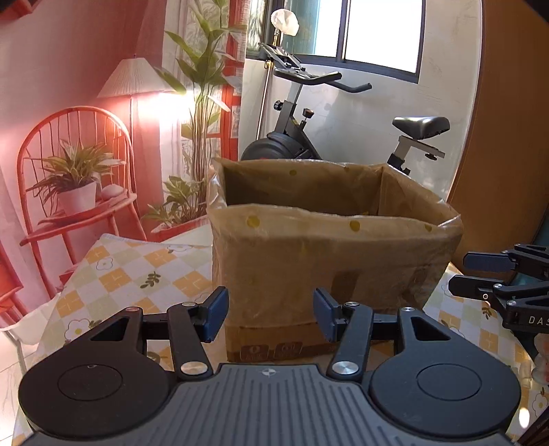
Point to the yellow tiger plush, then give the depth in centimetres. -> I don't see any yellow tiger plush in this image.
